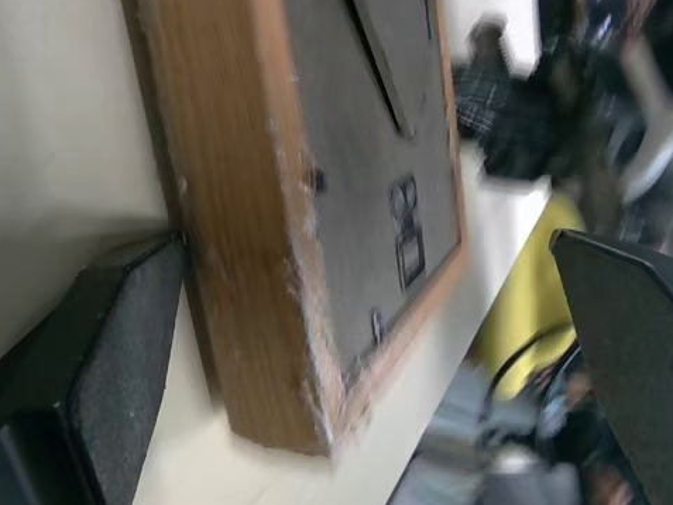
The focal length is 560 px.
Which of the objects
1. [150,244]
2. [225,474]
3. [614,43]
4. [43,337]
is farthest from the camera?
[614,43]

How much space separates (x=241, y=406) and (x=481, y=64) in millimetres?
158

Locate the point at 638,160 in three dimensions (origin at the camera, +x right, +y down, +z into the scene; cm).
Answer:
(11.0, -3.4, 20.2)

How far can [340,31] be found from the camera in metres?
0.10

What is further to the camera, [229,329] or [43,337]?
[229,329]

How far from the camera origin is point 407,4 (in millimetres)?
134

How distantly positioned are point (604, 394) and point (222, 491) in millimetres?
75

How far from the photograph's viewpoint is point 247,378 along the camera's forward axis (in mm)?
98

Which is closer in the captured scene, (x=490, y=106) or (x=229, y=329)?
(x=229, y=329)

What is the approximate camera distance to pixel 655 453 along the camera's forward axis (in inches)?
2.99

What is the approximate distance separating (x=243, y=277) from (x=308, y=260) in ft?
0.04

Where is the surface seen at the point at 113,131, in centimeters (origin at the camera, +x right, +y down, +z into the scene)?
(-3.5, -1.9, 8.6)

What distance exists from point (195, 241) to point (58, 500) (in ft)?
0.15

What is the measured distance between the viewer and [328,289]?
0.325 ft

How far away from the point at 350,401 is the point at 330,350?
0.047ft

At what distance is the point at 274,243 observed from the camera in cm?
8.7

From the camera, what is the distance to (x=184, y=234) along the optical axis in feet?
0.32

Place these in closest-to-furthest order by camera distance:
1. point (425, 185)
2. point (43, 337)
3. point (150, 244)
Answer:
point (43, 337)
point (150, 244)
point (425, 185)

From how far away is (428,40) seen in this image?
15.3 centimetres

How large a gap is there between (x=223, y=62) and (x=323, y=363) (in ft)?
0.17

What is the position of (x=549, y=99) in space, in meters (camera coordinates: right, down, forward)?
(0.079, -0.057, 0.204)

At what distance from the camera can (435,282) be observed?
6.56 inches

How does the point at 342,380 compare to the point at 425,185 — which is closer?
the point at 342,380
